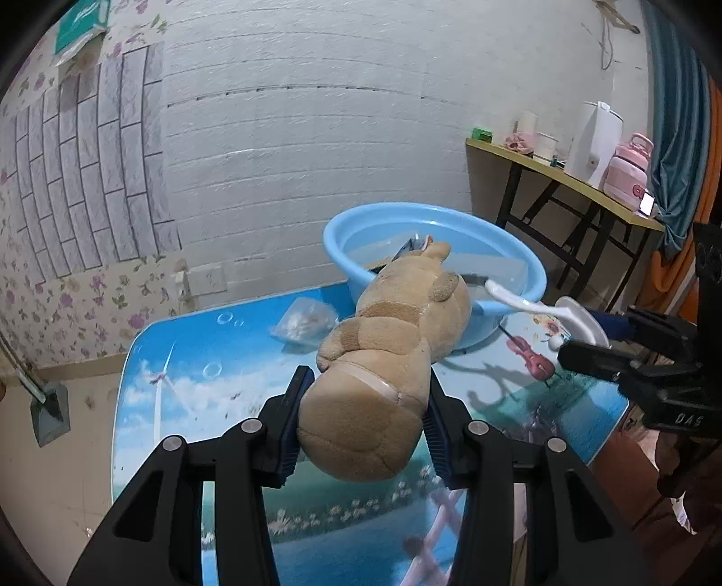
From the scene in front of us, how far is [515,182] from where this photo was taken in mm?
788

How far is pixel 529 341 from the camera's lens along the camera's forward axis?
1.021 feet

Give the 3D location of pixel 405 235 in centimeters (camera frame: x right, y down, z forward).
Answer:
(4.6, -7.1, 29.0)

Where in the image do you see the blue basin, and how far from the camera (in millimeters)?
(519, 262), 265 millimeters

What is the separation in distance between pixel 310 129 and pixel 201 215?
36.3 cm

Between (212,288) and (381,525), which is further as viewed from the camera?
(212,288)

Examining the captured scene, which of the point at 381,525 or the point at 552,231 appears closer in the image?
the point at 381,525

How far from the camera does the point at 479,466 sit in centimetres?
6.0

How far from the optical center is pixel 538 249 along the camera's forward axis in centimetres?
128.6

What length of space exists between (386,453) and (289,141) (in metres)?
0.720

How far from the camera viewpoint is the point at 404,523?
0.493 ft

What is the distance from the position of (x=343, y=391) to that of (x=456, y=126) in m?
0.914

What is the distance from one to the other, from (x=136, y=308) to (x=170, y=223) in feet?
1.094

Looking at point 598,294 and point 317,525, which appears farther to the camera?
point 598,294

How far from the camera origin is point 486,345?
0.995 feet

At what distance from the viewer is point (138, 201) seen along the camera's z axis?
0.516m

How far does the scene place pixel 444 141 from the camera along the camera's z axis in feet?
2.434

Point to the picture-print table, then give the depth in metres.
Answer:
(181, 361), 0.252 metres

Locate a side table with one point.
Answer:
[564, 176]

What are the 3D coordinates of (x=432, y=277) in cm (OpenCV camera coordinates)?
(3.1, -1.1, 12.1)

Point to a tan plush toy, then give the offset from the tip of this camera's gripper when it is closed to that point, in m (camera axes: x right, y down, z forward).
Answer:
(388, 361), offset (0.009, -0.015, -0.040)
